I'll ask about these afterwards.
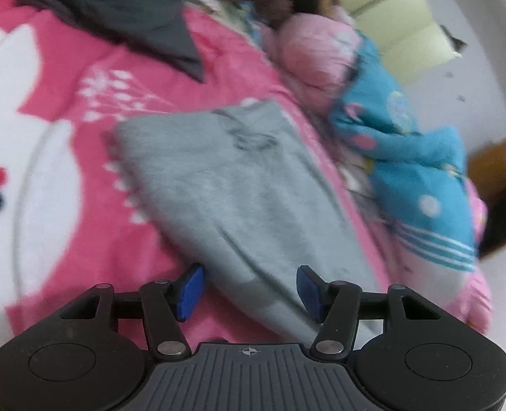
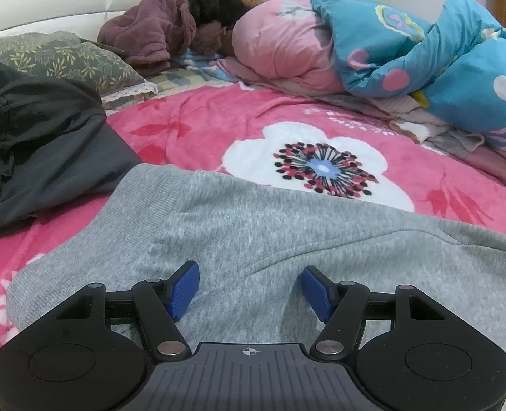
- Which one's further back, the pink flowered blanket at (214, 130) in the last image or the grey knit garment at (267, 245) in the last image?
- That would be the pink flowered blanket.
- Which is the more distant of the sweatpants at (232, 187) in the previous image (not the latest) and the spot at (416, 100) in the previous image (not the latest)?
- That would be the spot at (416, 100) in the previous image (not the latest).
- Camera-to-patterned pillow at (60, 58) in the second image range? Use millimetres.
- Approximately 269 mm.
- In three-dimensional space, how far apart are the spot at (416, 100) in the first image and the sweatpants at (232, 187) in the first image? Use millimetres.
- Approximately 2746 mm.
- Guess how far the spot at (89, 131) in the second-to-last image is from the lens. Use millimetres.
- Somewhere near 141 mm.
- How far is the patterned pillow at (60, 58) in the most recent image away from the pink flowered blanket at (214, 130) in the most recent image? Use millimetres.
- Around 269 mm.
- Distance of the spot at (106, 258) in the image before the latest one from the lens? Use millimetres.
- Around 121 mm.
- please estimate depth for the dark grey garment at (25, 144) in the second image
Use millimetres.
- Somewhere near 216 mm.
